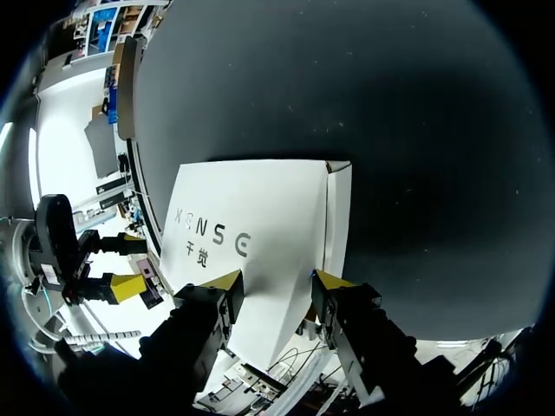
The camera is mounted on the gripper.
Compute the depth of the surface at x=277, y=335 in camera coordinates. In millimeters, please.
97 millimetres
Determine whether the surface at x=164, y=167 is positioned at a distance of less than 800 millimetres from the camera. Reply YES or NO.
YES
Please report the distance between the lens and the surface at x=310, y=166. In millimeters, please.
107 millimetres
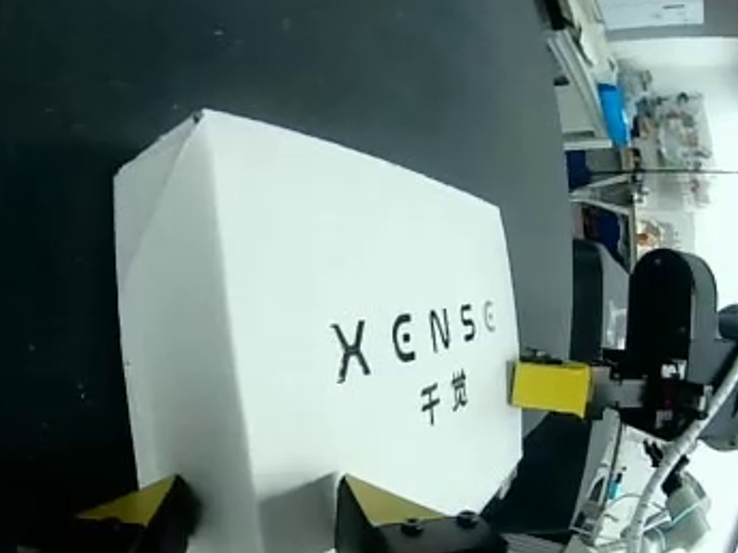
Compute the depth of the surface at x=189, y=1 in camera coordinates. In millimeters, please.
134 millimetres
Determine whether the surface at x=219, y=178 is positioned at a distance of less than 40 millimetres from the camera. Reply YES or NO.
NO
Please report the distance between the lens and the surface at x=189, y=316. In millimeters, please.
98 millimetres
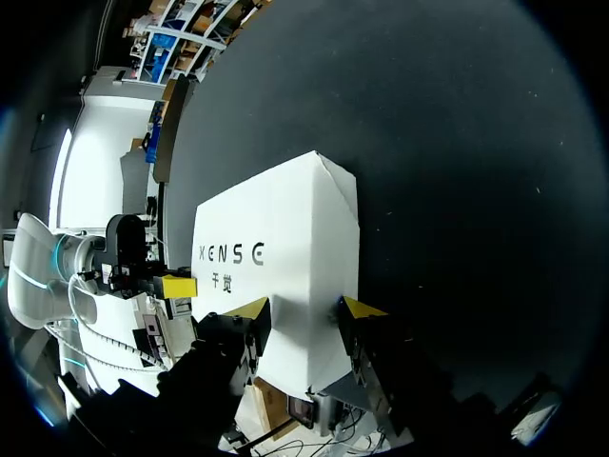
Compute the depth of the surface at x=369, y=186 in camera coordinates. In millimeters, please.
122 millimetres
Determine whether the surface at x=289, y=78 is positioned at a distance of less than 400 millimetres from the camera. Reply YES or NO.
YES
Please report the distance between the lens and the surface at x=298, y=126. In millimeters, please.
166 millimetres
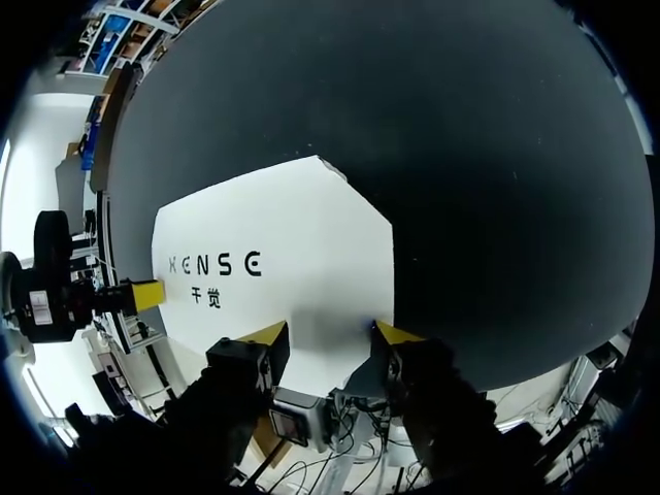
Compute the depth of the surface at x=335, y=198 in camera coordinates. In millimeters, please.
113 millimetres
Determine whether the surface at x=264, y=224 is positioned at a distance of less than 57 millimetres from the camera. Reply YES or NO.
NO
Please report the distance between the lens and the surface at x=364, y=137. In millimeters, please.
138 millimetres
